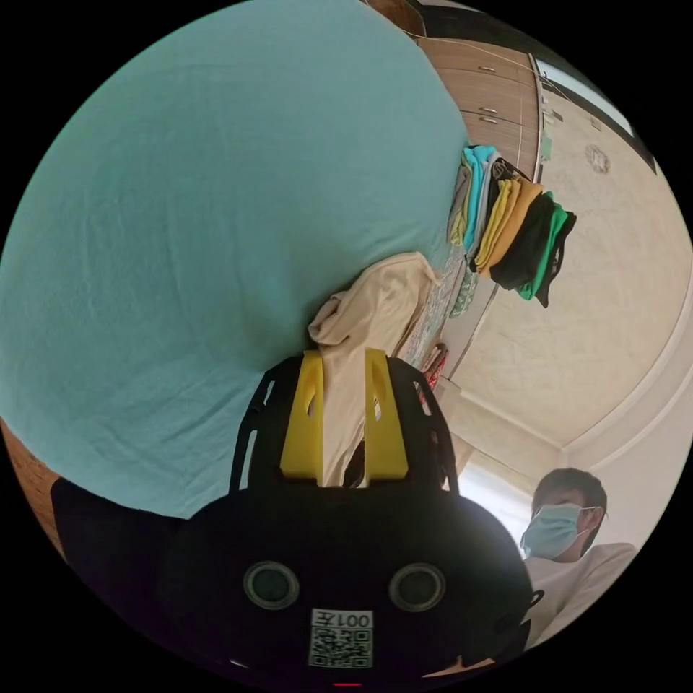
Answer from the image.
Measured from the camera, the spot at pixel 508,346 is 178.1 cm away.
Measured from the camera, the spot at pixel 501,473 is 181.8 cm away.
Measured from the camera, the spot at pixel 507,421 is 227.7 cm away.
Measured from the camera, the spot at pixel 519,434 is 208.9 cm away.
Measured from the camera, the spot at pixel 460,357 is 226.3 cm away.
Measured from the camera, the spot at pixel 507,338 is 174.1 cm away.
